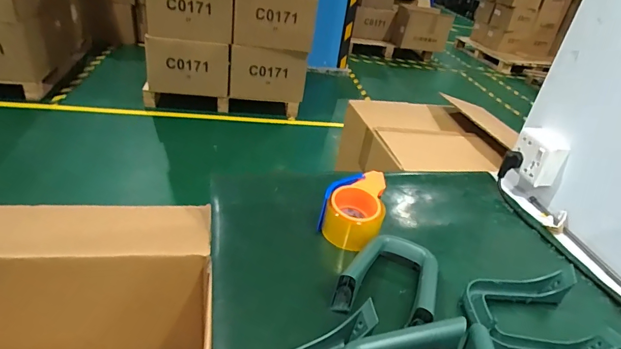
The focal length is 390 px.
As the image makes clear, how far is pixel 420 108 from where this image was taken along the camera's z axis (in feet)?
4.02

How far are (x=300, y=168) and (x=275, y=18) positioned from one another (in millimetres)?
929

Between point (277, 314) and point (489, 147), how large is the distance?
80.7 centimetres

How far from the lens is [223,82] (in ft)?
8.00

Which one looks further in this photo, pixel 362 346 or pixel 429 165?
pixel 429 165

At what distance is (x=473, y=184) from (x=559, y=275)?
300 millimetres

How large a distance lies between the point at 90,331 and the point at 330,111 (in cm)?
226.7

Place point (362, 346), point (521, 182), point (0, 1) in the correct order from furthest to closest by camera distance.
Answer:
point (0, 1)
point (521, 182)
point (362, 346)

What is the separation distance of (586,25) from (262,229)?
67.0 centimetres

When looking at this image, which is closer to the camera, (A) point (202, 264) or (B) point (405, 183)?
(A) point (202, 264)

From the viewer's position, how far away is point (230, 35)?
2.32 metres

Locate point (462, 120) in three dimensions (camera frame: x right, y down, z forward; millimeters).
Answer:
(457, -163, 1175)

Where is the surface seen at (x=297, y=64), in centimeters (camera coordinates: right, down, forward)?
(-8.5, -69.1, 245.1)

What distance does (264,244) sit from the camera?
0.62 metres

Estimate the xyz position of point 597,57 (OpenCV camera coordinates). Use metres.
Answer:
(0.502, -0.205, 0.685)

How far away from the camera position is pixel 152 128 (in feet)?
7.05

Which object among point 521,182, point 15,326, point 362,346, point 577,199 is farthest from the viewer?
point 521,182

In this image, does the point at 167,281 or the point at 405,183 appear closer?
the point at 167,281

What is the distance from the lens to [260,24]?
2.31m

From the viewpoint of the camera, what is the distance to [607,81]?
675 millimetres

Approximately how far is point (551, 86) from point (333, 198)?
502mm

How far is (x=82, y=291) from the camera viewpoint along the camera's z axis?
0.56 meters

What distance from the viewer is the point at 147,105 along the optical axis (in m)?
2.40
